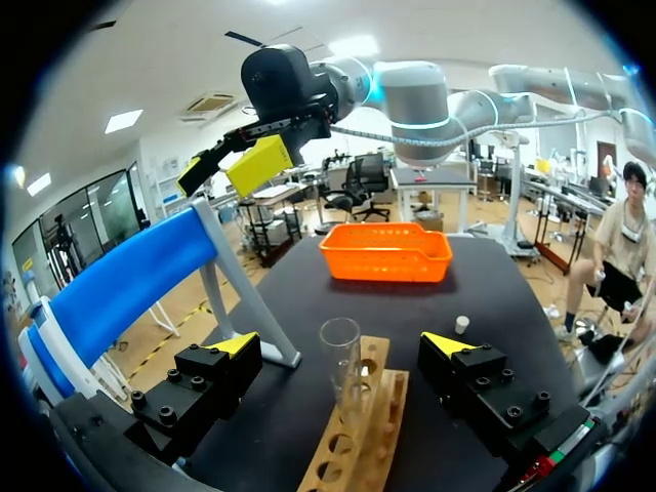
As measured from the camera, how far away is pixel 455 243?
1.962ft

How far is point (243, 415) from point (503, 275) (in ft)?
1.988

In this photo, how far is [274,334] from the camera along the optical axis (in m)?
0.290

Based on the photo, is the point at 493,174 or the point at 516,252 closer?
the point at 516,252

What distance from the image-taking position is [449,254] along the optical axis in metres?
0.425

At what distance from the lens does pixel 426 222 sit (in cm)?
211.3

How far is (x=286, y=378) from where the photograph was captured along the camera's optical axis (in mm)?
293

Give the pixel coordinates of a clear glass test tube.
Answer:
(340, 361)

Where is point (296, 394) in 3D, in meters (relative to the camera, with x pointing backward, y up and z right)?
(-0.267, -0.201, -0.061)

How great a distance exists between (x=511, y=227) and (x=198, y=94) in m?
4.661

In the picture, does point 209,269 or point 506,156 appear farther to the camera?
point 506,156

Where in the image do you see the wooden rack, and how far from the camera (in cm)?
(361, 436), 14.2 cm

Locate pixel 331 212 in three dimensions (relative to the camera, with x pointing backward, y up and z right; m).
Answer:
(-3.592, 0.725, -0.116)

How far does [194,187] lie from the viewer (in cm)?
16.2

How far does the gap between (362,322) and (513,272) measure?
0.412 meters

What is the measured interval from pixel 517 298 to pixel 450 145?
34.5 centimetres

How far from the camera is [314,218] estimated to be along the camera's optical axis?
3.542 m

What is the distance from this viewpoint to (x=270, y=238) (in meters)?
2.594

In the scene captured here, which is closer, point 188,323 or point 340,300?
point 340,300
